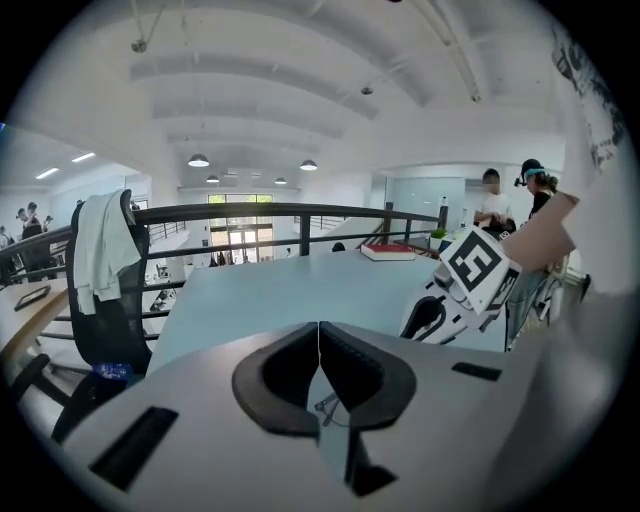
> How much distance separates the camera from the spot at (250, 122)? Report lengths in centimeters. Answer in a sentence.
In camera coordinates, the spot at (250, 122) has a depth of 326.5 cm.
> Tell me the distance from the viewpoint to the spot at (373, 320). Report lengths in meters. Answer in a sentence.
Measured from the camera, the spot at (373, 320) is 0.326 m away.
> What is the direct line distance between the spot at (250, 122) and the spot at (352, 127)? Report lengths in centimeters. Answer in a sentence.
The spot at (250, 122) and the spot at (352, 127) are 305.2 cm apart.
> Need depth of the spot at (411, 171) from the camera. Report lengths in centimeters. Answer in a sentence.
From the lens, the spot at (411, 171) is about 413.7 cm away.
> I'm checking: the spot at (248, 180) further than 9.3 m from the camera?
no
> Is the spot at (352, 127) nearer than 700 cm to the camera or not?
yes
